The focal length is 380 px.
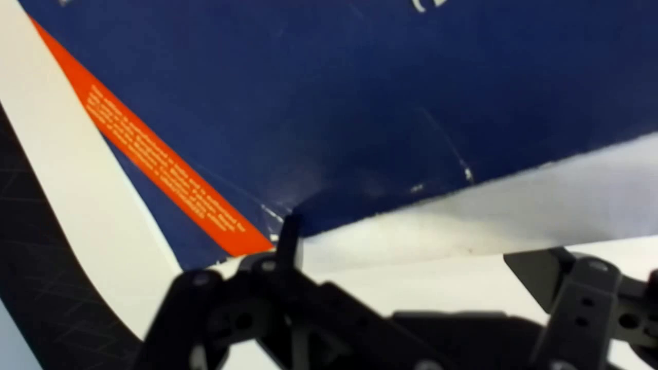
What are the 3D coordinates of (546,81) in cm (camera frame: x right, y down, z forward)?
(6.6, -3.2, 11.6)

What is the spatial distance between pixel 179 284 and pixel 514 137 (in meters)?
0.113

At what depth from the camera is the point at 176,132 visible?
0.563 ft

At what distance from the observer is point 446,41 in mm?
120

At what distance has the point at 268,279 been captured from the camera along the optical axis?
108 millimetres

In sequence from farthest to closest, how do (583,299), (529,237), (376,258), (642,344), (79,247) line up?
(79,247)
(376,258)
(529,237)
(642,344)
(583,299)

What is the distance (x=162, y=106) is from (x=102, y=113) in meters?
0.039

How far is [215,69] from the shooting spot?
152mm

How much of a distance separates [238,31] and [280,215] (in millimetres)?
78

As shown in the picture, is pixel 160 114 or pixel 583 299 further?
pixel 160 114

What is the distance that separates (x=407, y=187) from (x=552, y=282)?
58 mm

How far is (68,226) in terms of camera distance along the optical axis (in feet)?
0.970

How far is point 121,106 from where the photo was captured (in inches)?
6.96

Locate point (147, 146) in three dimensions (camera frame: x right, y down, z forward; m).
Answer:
(-0.089, -0.019, 0.181)

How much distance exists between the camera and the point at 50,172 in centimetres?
27.7

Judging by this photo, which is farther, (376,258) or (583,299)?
(376,258)

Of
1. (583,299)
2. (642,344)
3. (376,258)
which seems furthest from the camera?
(376,258)

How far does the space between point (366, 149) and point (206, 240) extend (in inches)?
4.01

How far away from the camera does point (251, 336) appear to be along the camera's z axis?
0.385ft

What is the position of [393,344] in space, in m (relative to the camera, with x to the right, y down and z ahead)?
(0.012, 0.032, 0.075)

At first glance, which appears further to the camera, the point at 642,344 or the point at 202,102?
the point at 202,102

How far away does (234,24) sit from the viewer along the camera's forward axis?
14.1 cm

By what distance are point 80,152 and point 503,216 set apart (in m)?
0.265
